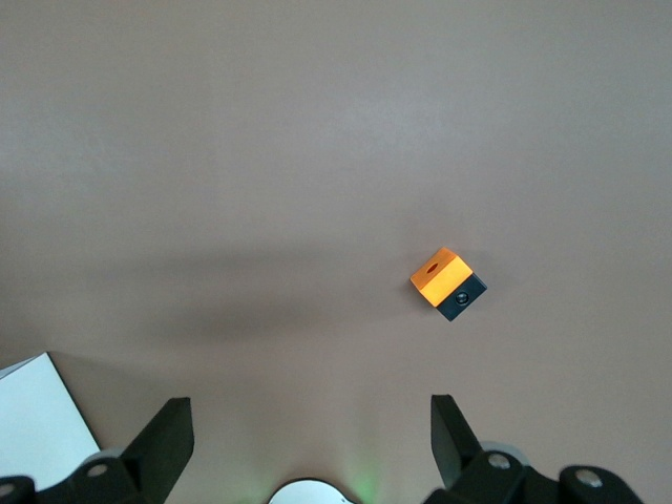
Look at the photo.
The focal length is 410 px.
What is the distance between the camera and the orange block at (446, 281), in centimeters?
The camera is 56.0cm from the orange block at (446, 281).

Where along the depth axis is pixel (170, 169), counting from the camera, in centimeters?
Pixel (170, 169) sits about 59.7cm away.

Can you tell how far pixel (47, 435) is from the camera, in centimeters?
About 58.3cm.

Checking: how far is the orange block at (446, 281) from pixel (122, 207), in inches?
The distance is about 19.2in.

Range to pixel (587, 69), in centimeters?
The camera is 58.0cm from pixel (587, 69).

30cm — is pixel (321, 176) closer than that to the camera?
no

